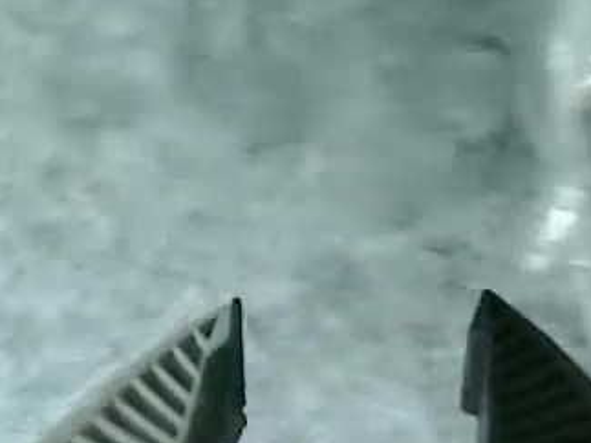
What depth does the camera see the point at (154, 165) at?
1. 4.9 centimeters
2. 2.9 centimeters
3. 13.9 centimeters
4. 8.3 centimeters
3.
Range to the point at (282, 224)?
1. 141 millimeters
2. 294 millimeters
1.
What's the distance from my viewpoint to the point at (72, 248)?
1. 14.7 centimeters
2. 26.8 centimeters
1.
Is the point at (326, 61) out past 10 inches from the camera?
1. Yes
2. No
2.
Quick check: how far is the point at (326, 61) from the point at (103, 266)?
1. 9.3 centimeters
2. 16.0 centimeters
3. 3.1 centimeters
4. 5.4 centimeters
4.
